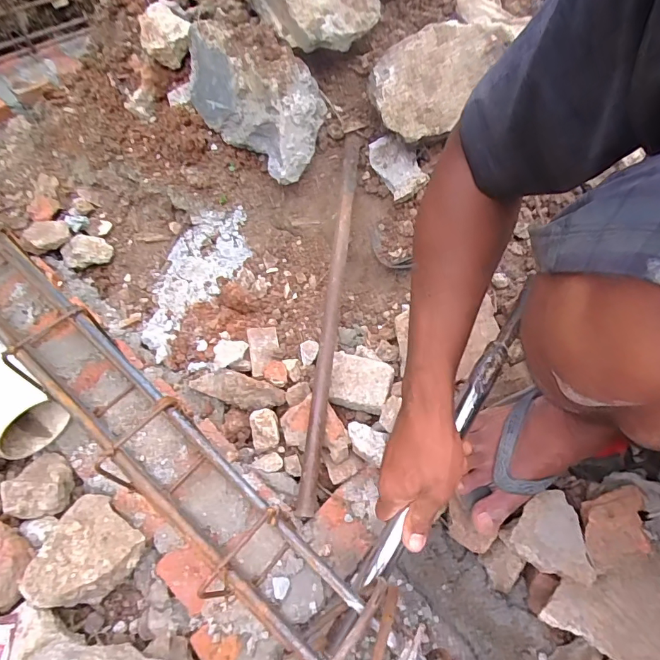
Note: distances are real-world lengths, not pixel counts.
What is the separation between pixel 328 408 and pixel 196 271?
337 mm

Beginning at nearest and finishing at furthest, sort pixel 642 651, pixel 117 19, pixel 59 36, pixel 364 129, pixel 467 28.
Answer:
1. pixel 642 651
2. pixel 467 28
3. pixel 364 129
4. pixel 117 19
5. pixel 59 36

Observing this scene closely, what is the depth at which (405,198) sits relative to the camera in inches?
26.45

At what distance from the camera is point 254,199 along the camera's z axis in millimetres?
740

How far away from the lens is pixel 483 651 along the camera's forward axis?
0.496 metres

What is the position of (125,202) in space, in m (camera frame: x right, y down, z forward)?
(-0.357, -0.223, 0.791)

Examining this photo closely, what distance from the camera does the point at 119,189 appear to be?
78.9 cm

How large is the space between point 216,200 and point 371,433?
1.471 ft

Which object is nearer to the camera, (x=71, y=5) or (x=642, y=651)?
(x=642, y=651)

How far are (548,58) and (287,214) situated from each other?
0.505 meters

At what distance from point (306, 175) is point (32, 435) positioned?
0.532 meters

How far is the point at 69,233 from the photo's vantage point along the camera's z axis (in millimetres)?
754

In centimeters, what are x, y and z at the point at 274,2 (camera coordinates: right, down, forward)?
(-7.6, -44.6, 61.6)

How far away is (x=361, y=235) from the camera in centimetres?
71.2

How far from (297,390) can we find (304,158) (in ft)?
1.146

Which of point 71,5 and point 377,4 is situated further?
point 71,5

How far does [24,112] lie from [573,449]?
3.832ft

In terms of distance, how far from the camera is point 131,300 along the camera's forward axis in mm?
775

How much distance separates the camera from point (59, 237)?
2.440ft

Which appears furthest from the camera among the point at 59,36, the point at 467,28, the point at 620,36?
the point at 59,36

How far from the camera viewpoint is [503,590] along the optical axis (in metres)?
0.515

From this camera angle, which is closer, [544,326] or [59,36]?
[544,326]

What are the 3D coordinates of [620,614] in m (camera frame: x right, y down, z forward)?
(0.304, 0.298, 0.473)
